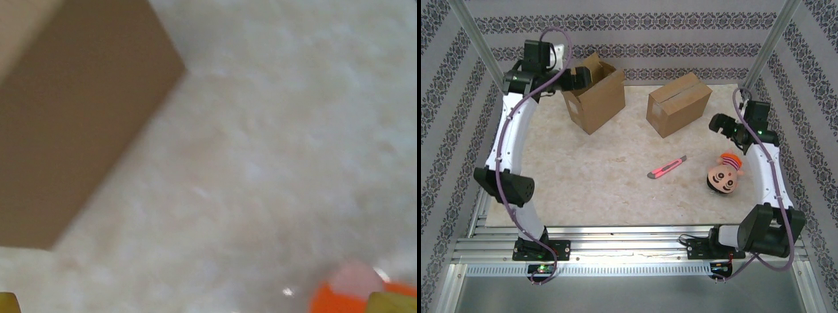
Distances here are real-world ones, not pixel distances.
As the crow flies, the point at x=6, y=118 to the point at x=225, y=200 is 7 inches.
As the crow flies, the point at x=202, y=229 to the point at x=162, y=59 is 6 inches.
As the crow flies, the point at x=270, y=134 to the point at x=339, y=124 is 2 inches.
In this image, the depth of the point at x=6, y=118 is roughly 9 inches.
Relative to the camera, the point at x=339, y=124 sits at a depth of 12 inches.
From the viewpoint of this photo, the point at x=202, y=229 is 12 inches away.
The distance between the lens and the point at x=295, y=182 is 12 inches.
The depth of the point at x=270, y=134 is 13 inches.
